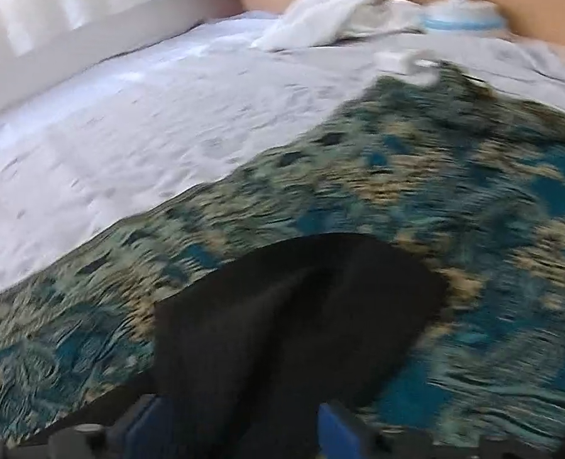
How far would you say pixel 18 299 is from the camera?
36.6 cm

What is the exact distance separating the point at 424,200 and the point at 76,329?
27.2 centimetres

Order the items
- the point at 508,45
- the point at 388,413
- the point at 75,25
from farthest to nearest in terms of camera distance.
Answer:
the point at 75,25 > the point at 508,45 > the point at 388,413

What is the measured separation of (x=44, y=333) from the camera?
1.044 ft

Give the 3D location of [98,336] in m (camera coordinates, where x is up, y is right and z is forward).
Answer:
(-0.073, -0.128, 0.303)

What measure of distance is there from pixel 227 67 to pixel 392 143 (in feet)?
1.58

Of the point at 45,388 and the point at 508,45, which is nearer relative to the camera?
the point at 45,388

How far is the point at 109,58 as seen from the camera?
1.37 metres

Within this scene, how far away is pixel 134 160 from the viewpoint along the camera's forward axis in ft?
1.82

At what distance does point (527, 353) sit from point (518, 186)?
0.486 feet

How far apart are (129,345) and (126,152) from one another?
360mm

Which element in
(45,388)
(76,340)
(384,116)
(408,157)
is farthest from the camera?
(384,116)

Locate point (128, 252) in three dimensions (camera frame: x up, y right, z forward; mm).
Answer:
(-17, -130, 383)

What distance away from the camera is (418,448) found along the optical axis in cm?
8.1

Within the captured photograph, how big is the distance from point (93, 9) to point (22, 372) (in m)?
1.34

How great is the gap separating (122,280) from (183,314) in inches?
3.27

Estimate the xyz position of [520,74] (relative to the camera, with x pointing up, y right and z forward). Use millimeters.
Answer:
(201, 296, 511)

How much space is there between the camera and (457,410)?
19.9cm

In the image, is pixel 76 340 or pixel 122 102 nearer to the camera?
pixel 76 340

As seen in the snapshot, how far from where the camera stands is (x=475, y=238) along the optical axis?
0.29 metres

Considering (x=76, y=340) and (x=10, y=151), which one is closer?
(x=76, y=340)

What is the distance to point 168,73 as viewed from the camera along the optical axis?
35.82 inches

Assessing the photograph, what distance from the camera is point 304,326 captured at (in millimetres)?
265
